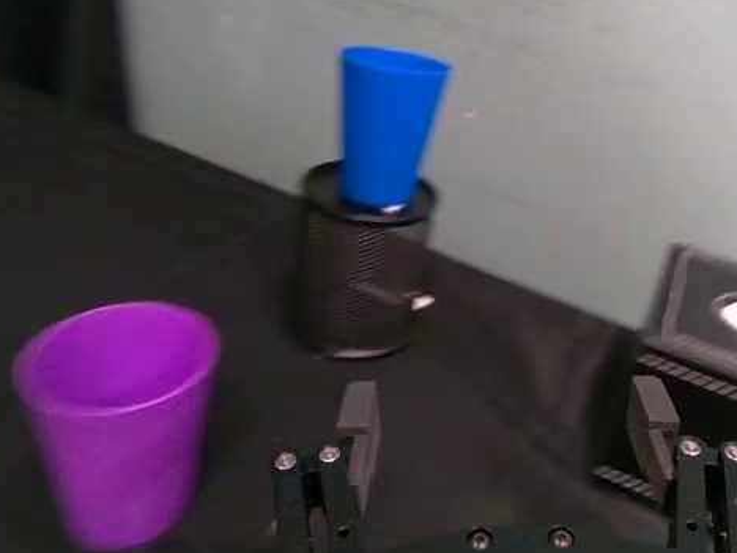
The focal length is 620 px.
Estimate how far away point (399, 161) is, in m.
0.345
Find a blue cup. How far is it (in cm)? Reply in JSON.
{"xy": [391, 85], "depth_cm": 32.2}
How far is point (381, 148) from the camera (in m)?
0.340
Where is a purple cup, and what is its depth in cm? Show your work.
Pixel: (111, 383)
Endpoints: (97, 309), (174, 522)
Size in pixels = √((174 − 97)² + (522 − 309)²) = 226 px
Physical size ≈ 9.3 cm
Depth = focal length × physical size / size in pixels = 620 × 9.3 / 226 = 25.5 cm
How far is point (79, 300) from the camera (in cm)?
37.8
